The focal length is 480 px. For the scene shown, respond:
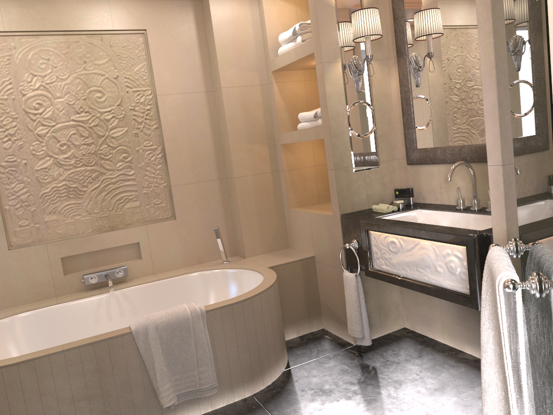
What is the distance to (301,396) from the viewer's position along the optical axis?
2.53 metres

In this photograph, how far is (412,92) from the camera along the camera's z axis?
2.90 meters

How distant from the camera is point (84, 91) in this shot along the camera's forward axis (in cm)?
315

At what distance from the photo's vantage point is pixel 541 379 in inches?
53.4

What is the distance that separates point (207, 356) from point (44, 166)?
1657 mm

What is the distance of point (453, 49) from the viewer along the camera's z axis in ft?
8.42

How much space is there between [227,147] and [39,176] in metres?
1.25

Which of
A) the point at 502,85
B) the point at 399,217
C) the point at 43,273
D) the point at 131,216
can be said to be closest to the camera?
the point at 502,85

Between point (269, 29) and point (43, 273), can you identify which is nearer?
point (43, 273)

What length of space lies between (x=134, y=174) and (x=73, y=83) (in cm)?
70

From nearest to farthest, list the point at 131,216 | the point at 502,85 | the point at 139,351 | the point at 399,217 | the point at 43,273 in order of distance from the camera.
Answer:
the point at 502,85
the point at 139,351
the point at 399,217
the point at 43,273
the point at 131,216

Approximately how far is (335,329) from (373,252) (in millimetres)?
843

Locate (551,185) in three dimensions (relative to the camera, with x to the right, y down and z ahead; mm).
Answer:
(947, -77, 1648)

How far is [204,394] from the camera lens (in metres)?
2.43

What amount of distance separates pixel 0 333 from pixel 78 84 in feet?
5.28

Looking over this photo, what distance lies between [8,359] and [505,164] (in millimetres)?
2208

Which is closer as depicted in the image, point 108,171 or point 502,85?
point 502,85

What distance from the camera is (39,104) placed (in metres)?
3.04

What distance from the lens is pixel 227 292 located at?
10.8 ft

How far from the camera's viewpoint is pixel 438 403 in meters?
2.31

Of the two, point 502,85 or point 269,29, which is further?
point 269,29

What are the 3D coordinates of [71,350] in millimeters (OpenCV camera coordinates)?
(-938, 654, 2193)

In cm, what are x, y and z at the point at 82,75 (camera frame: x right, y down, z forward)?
(-127, -86, 314)
